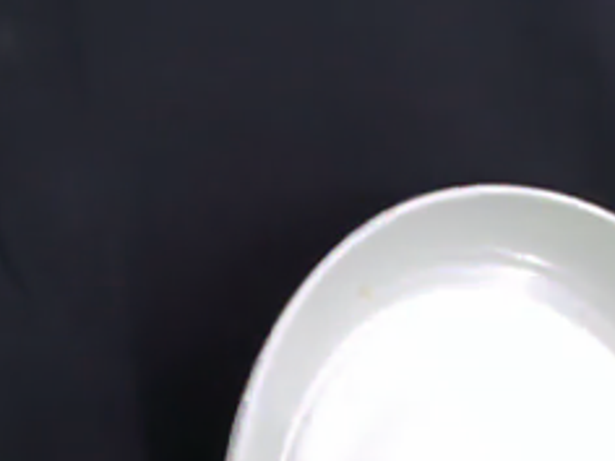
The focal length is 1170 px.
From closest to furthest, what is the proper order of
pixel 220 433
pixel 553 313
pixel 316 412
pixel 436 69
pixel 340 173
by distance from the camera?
pixel 316 412
pixel 553 313
pixel 220 433
pixel 340 173
pixel 436 69

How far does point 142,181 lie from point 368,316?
0.093m

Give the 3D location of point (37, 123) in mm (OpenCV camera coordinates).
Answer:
(-71, -28, 307)

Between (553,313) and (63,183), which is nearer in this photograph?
(553,313)

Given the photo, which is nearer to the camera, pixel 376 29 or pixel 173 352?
pixel 173 352

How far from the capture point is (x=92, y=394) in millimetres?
291

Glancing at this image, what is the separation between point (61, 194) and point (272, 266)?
6.1 cm

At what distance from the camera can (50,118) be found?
12.15 inches

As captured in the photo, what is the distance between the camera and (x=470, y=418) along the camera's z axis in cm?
25.6

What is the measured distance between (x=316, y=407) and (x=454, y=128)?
14.7 cm

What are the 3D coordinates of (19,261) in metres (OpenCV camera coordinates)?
(-0.073, 0.008, 0.293)

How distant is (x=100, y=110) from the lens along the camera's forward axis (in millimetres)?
315

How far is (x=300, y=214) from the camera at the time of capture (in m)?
0.331

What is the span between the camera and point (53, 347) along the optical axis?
0.952 ft

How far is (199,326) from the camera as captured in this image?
308 mm

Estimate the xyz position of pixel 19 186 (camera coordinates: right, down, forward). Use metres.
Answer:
(-0.074, -0.011, 0.299)

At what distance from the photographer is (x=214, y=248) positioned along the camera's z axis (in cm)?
31.7

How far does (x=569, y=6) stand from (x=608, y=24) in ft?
0.051

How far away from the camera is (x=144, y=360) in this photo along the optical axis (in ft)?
0.982

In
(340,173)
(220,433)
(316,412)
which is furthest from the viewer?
(340,173)

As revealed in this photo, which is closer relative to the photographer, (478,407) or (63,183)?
(478,407)
